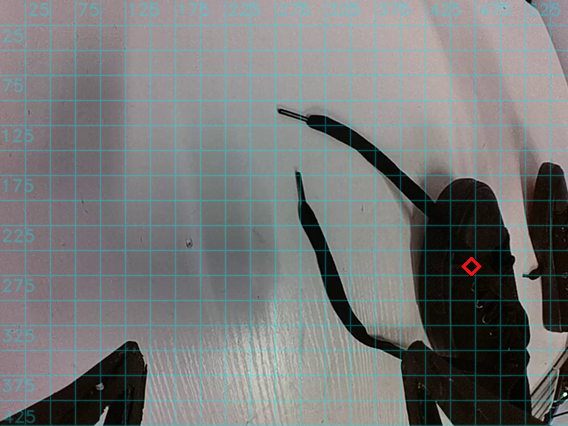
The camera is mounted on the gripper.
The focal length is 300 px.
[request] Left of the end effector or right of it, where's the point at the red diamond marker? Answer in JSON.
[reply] {"answer": "right"}
